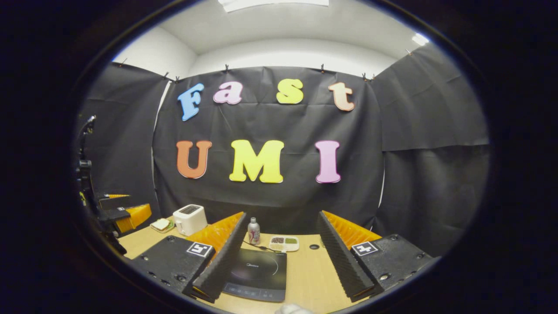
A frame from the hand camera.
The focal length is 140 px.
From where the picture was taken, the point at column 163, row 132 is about ninety-one centimetres away.
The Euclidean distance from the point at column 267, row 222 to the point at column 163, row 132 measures one hundred twenty-three centimetres.
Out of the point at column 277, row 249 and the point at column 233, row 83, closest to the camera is the point at column 277, row 249.
